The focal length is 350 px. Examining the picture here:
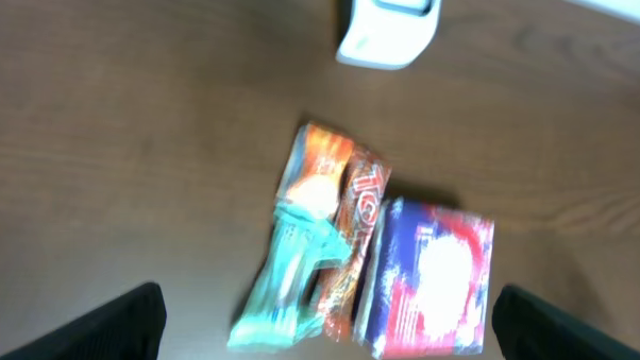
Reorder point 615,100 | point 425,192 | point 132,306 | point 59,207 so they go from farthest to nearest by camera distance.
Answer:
1. point 615,100
2. point 425,192
3. point 59,207
4. point 132,306

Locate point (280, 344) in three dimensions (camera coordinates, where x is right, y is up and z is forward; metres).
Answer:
(-0.034, -0.140, 0.292)

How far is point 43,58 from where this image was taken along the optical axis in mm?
280

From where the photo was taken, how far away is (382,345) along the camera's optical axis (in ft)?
0.96

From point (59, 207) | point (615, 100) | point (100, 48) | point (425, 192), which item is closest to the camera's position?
point (59, 207)

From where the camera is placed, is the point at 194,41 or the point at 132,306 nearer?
the point at 132,306

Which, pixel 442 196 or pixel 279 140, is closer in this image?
pixel 279 140

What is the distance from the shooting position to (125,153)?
0.29 meters

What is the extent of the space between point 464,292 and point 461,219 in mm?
70

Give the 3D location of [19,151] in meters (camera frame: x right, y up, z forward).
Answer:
(-0.232, 0.022, 0.269)

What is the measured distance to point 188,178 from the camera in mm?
309

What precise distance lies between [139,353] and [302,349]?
0.27m

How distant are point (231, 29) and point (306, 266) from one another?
0.773ft

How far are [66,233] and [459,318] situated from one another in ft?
1.14

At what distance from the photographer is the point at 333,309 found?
0.32m

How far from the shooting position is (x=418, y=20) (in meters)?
0.33

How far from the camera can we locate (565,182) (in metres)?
0.48

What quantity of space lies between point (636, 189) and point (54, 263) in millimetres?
760

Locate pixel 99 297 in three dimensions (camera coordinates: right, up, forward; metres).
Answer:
(-0.176, -0.094, 0.276)

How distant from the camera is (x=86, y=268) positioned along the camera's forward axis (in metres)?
0.28

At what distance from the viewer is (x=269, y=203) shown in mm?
331

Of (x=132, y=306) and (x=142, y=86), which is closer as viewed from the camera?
(x=132, y=306)

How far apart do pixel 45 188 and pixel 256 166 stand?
0.549 feet
